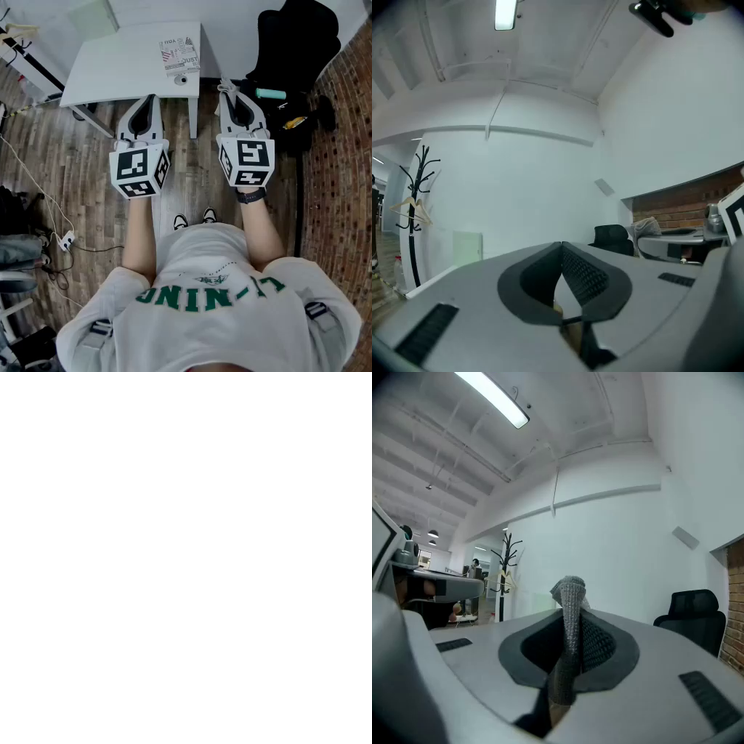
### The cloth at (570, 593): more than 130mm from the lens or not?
no

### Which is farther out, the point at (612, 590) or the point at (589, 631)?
the point at (612, 590)

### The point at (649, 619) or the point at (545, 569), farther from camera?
the point at (545, 569)

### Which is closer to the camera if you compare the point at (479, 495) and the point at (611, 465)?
the point at (611, 465)

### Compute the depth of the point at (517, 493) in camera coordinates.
about 2048mm

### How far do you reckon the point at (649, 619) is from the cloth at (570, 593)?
about 1007mm

